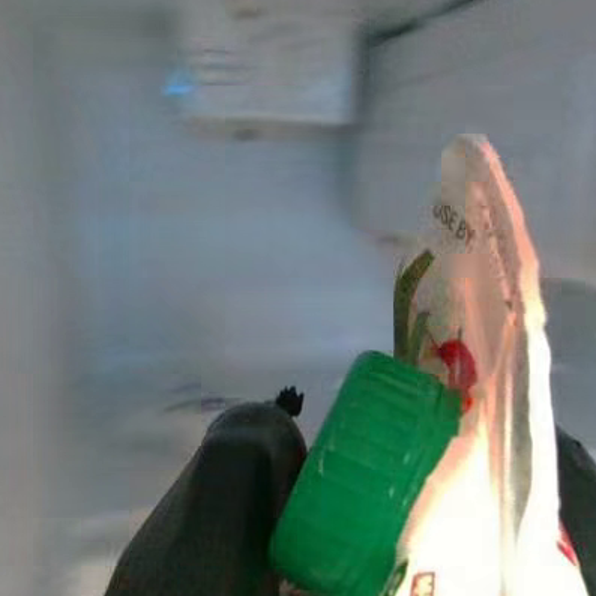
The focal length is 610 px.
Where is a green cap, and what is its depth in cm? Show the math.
Position in the image: (389, 425)
Edge pixels: (312, 591), (417, 370)
Size in the image = sqrt((417 - 312)**2 + (591 - 370)**2) = 245 px
True size ~ 2.7 cm
Depth = focal length * true size / size in the image = 610 * 2.7 / 245 = 6.7 cm
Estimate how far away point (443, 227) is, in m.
0.088
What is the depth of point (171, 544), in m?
0.062
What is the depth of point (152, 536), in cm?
6.5
